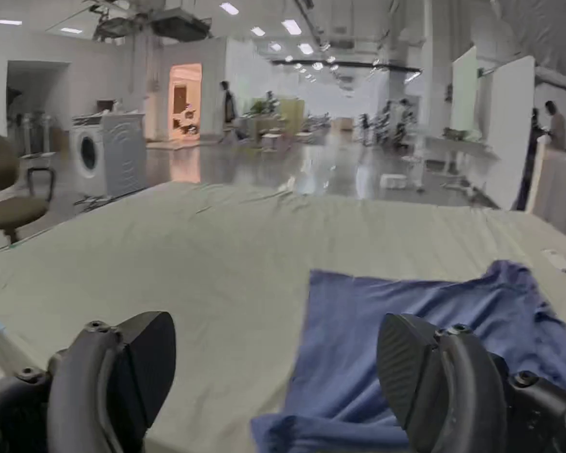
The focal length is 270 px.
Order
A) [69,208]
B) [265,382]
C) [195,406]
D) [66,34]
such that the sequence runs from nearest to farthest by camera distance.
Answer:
[195,406]
[265,382]
[69,208]
[66,34]

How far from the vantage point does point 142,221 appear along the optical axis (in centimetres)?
85.9

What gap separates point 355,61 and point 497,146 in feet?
17.617

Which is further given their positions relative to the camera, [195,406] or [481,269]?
[481,269]

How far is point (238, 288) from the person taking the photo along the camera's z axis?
574 millimetres

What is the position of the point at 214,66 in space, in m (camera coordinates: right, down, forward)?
(-1.826, -4.213, 6.303)

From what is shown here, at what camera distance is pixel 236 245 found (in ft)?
2.466

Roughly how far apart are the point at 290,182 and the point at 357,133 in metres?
4.230

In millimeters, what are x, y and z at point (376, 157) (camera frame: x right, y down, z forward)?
(2048, -1482, 5670)

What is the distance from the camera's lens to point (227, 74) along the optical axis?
6.306m

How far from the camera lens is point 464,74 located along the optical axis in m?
3.272

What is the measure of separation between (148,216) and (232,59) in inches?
277.48

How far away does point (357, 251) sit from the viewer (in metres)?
0.752

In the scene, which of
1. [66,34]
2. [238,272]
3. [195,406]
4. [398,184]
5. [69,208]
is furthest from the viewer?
[66,34]

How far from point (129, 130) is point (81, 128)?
0.530 meters

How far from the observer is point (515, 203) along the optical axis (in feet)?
7.404

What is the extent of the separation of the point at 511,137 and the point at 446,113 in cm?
308.3

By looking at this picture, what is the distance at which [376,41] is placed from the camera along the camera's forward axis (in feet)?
20.385

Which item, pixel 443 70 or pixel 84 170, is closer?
pixel 84 170

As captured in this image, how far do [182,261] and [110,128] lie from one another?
2.232 metres

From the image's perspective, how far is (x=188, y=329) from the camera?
447 millimetres

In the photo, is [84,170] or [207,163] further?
[207,163]

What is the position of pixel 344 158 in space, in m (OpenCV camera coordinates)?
(1.249, -1.359, 5.328)
